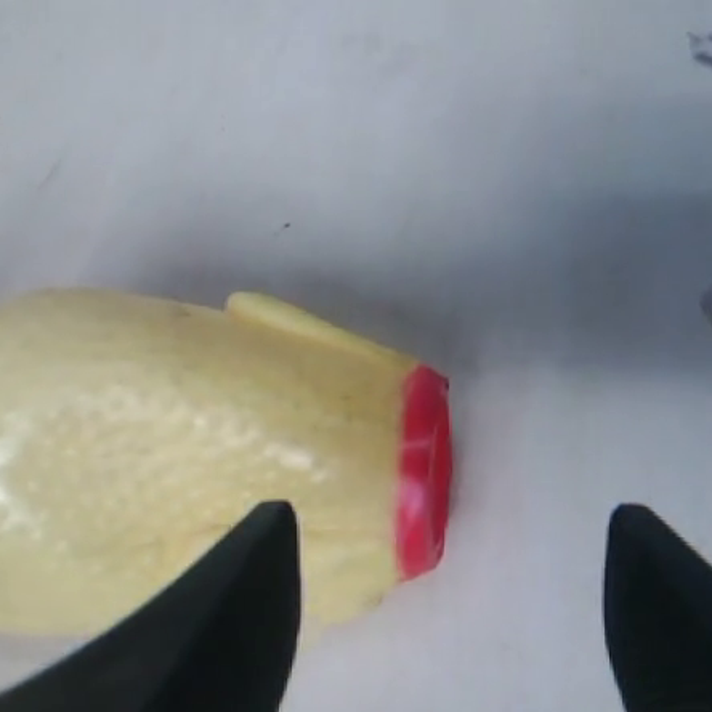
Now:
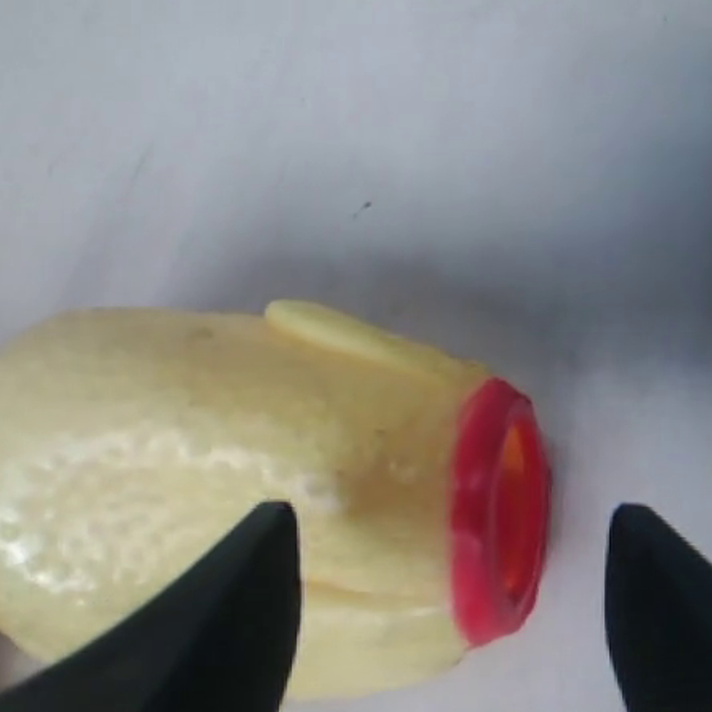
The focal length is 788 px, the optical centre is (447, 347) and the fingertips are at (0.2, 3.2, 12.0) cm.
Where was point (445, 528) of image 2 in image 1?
[394, 478]
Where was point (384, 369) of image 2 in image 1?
[337, 351]
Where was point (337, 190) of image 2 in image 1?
[256, 208]
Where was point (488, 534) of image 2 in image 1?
[427, 486]
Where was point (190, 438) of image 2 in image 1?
[185, 396]
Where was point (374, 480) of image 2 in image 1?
[340, 434]
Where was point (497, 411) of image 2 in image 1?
[431, 388]
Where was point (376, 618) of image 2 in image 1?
[334, 553]
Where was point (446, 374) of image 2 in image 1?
[387, 357]
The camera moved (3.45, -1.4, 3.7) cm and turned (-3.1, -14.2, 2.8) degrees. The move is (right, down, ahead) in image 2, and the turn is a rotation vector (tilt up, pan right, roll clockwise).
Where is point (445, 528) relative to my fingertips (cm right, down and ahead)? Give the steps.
In image 1: (394, 478)
Lens distortion: small
With the camera's turn undone = (394, 478) rotated by (3.1, 14.2, -2.8) degrees = (596, 434)
Shift in x = 596 − 445 = 151 px
Pixels from centre = 596 − 447 = 149 px
Depth = (focal length × move right − pixels from centre × move ahead) ÷ shift = (788 × 3.45 − 149 × 3.7) ÷ 151 = (2718.6 − 551.3) ÷ 151 = 2167.3 ÷ 151 = 14.4 cm
Right of the camera = (x − centre x) × depth ÷ focal length = (445 − 447) × 14.4 ÷ 788 = 0.0 cm
Down from the camera = (y − centre y) × depth ÷ focal length = (528 − 347) × 14.4 ÷ 788 = 3.3 cm
From the fingertips = (right, down, depth) − fingertips = (0.0, 3.3, 14.4) − (0.2, 3.2, 12.0) = (-0.2, 0.1, 2.4) cm
Between the fingers? no
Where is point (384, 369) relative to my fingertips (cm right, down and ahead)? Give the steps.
In image 1: (337, 351)
Lens distortion: small
With the camera's turn undone = (337, 351) rotated by (3.1, 14.2, -2.8) degrees = (533, 309)
Shift in x = 533 − 384 = 149 px
Pixels from centre = 533 − 447 = 86 px
Depth = (focal length × move right − pixels from centre × move ahead) ÷ shift = (788 × 3.45 − 86 × 3.7) ÷ 149 = (2718.6 − 318.2) ÷ 149 = 2400.4 ÷ 149 = 16.1 cm
Right of the camera = (x − centre x) × depth ÷ focal length = (384 − 447) × 16.1 ÷ 788 = -1.3 cm
Down from the camera = (y − centre y) × depth ÷ focal length = (369 − 347) × 16.1 ÷ 788 = 0.4 cm
From the fingertips = (right, down, depth) − fingertips = (-1.3, 0.4, 16.1) − (0.2, 3.2, 12.0) = (-1.5, -2.8, 4.1) cm
Between the fingers? no
